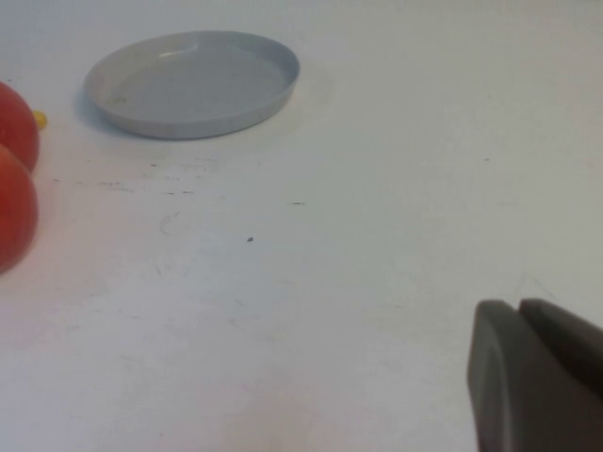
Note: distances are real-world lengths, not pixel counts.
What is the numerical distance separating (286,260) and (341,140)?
0.455 ft

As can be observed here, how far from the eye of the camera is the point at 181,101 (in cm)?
48.3

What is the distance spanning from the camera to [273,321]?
0.296 meters

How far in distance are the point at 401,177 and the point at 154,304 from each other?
7.36 inches

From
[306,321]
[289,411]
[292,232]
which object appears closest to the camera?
[289,411]

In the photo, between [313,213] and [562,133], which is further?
[562,133]

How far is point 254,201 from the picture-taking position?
1.238 feet

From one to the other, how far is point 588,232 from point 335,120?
0.672 ft

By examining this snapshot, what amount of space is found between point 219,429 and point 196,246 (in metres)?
0.126

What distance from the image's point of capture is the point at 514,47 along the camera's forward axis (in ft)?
1.807

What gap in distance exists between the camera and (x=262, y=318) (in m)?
0.298

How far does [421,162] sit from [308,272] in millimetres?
137

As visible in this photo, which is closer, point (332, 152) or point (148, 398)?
point (148, 398)

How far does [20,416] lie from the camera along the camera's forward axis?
25.9 cm

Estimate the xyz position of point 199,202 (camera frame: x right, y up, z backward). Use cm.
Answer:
(-6.7, 2.3, -37.9)

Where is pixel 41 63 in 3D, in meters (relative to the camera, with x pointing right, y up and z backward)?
(-0.252, 0.171, -0.563)

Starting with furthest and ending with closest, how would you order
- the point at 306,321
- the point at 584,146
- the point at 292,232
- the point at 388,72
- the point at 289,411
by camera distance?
the point at 388,72 → the point at 584,146 → the point at 292,232 → the point at 306,321 → the point at 289,411

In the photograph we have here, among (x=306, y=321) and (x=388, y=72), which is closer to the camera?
(x=306, y=321)

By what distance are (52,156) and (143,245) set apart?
13.8cm

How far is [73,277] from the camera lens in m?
0.328

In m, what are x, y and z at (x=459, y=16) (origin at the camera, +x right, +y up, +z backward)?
(0.172, 0.239, -0.620)

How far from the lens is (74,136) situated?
452mm

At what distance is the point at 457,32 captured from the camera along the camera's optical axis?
1.920ft
